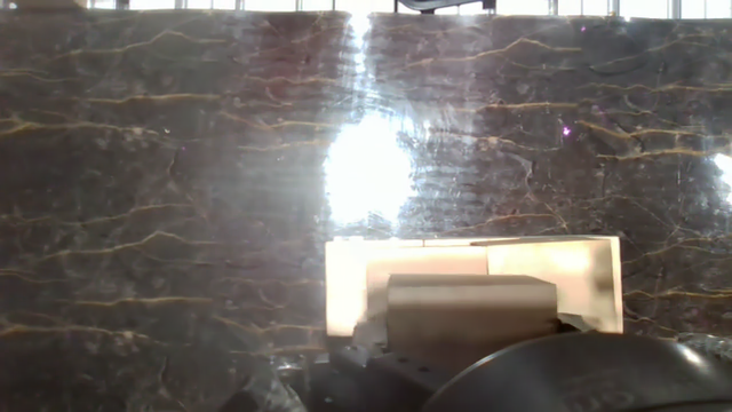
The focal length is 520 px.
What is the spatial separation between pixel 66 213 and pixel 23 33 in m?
0.139

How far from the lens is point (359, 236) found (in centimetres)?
37.3

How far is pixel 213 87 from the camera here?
1.245 feet

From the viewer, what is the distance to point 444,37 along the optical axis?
1.240 feet

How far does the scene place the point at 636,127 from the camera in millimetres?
372

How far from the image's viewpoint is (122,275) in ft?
1.230

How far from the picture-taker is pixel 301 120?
37.7 cm

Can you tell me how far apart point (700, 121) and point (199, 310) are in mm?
383

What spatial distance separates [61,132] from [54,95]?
0.091 feet

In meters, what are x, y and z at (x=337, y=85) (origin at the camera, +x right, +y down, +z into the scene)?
(-0.026, -0.091, 0.378)

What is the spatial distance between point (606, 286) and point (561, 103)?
16.3cm

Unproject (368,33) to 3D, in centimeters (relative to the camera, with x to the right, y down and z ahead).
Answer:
(-0.3, -12.8, 37.9)

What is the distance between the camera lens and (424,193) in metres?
0.373

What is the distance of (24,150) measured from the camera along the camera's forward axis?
38.0cm

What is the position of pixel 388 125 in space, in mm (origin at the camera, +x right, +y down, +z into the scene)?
(11, -61, 376)

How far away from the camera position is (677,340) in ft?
1.200

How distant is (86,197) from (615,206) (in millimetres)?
381

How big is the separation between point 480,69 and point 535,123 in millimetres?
56
